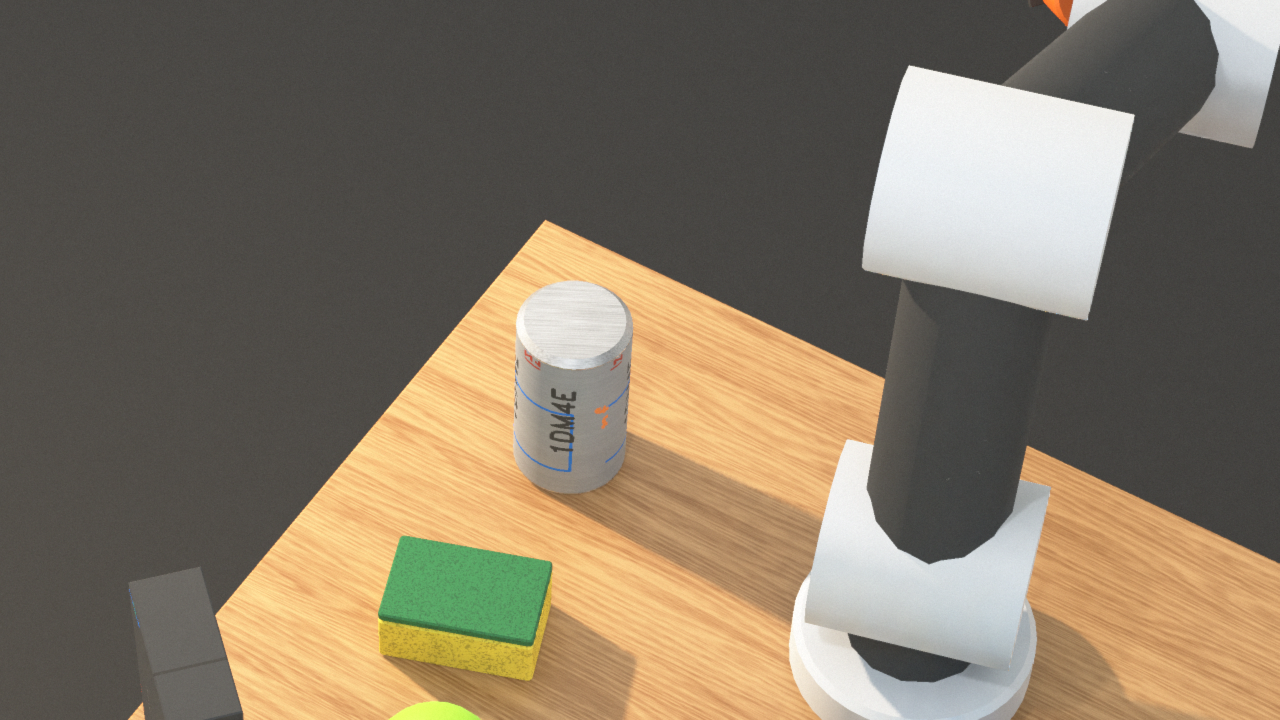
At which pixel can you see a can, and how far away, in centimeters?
(572, 386), 191.1 centimeters

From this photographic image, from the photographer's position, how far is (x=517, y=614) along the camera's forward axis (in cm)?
188.6

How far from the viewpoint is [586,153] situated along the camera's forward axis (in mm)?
3233

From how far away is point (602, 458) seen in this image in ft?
6.466

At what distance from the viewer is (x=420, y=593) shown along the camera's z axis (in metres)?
1.892

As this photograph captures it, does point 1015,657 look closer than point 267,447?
Yes

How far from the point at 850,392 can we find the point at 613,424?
0.173 metres

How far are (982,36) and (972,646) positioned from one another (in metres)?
1.623

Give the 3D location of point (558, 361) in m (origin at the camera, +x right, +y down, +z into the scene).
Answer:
(-0.046, 0.001, 1.900)

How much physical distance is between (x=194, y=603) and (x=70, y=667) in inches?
45.35

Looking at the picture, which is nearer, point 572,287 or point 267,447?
point 572,287

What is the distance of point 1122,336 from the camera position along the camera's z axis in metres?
3.115

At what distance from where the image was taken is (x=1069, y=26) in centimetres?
184.7

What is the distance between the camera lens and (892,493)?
1.783 meters

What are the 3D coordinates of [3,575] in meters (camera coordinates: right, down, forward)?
(-0.540, 0.183, 2.888)

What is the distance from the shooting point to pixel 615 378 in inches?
75.66

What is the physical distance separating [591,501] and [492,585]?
11.4 cm
